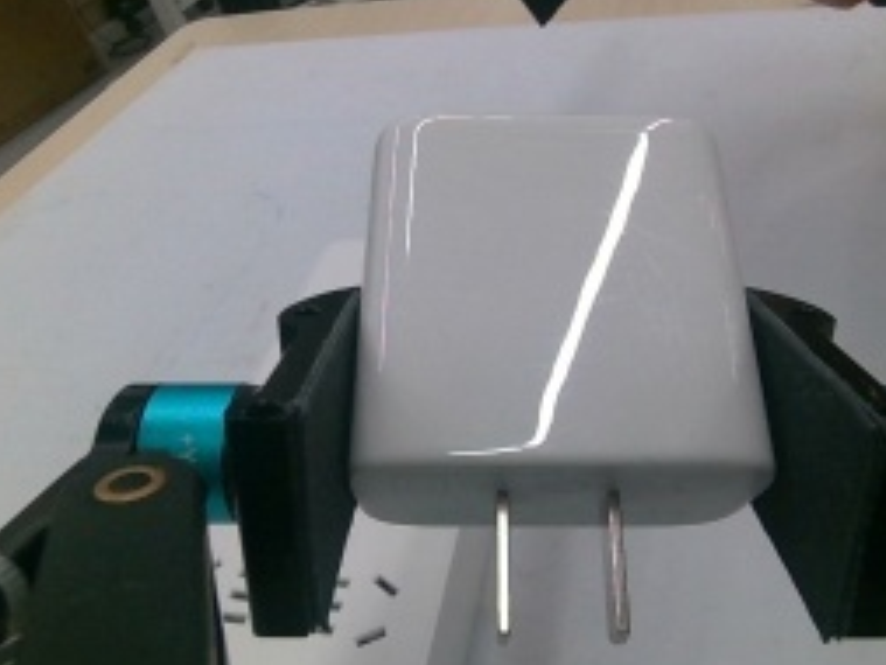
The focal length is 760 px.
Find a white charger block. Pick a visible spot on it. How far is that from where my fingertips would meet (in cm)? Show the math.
Where the fingertips would meet: at (548, 352), depth ≈ 11.2 cm
White charger block: at (558, 365), depth ≈ 9.2 cm
Forward = object depth − fingertip depth = 9.2 − 11.2 = -2.0 cm
Right of the fingertips ≈ 0.0 cm
Down from the fingertips ≈ 0.1 cm
Distance = √(forward² + right² + down²) = √((-2.0)² + 0.0² + 0.1²) = 2.0 cm
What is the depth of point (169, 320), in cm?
35.0
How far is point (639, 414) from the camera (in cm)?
8.8
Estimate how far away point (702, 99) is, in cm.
39.8
